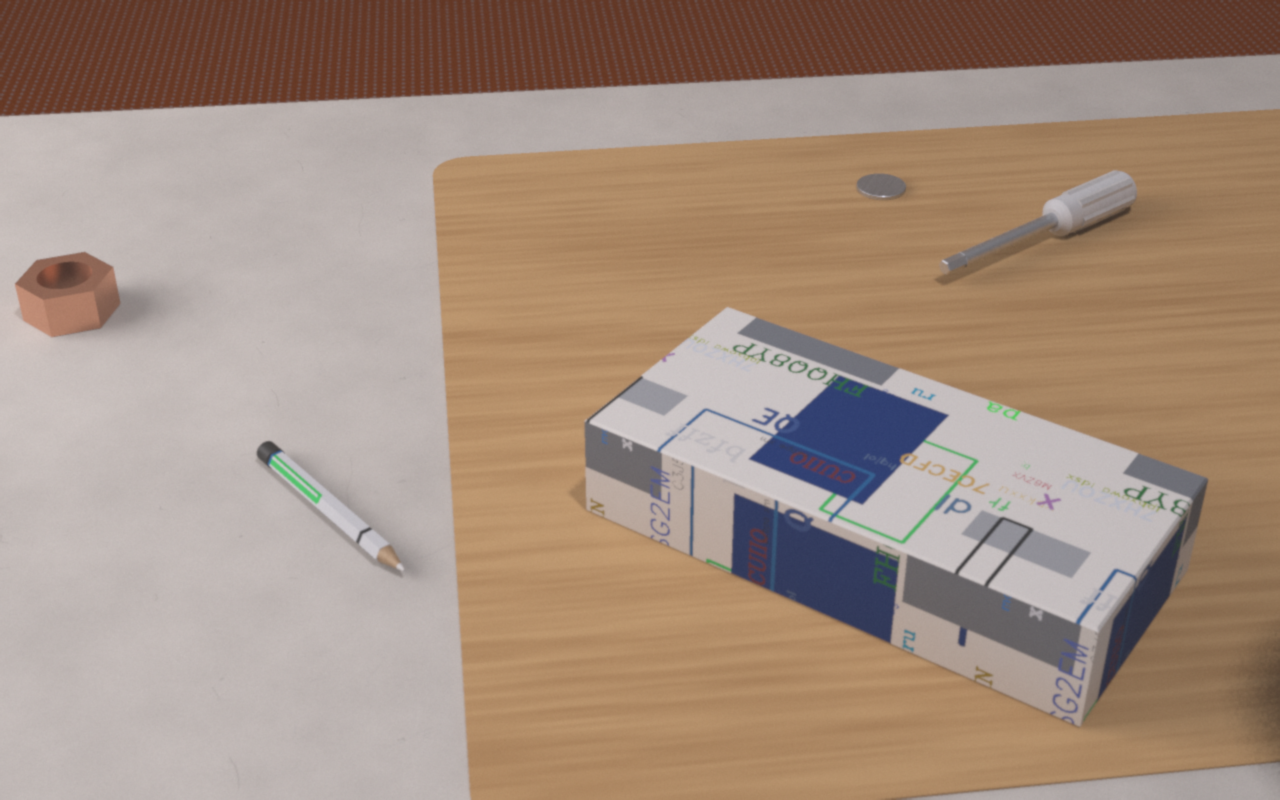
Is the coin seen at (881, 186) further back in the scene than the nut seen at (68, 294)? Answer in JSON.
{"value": true}
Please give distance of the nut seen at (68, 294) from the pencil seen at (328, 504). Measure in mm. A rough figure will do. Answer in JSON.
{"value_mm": 164}
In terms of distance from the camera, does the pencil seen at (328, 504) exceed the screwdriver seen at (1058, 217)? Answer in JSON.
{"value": false}
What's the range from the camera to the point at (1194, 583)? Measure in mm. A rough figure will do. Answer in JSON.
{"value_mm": 553}
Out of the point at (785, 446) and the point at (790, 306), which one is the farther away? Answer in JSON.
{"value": "point at (790, 306)"}
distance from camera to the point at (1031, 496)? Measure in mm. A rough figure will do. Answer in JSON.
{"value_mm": 529}
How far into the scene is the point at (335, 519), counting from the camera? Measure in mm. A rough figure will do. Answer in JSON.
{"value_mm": 574}
